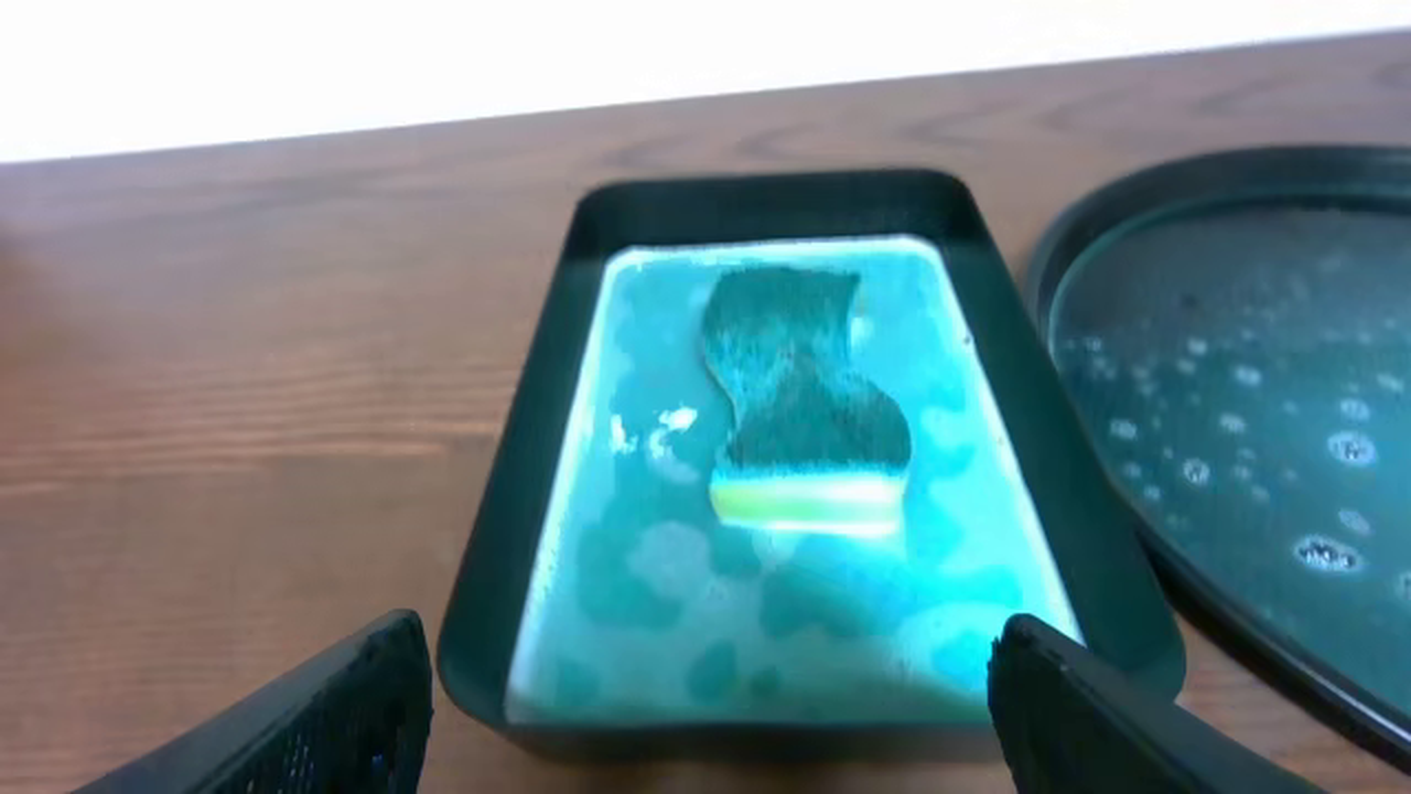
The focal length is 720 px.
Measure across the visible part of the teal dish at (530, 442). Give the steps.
Actual size ≈ 18.9 cm
Opposite edges: (492, 473), (1094, 458)
Apparent size = √((1094 − 492)² + (473 − 458)²) = 602 px
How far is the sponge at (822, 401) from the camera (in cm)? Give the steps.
Actual size ≈ 5.9 cm
Opposite edges: (730, 401), (896, 401)
Apparent size = 896 − 730 = 166 px
Depth = focal length × actual size / apparent size = 720 × 5.9 / 166 = 25.6 cm
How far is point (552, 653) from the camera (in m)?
0.22
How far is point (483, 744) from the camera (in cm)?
20.2
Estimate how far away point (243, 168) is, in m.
0.50
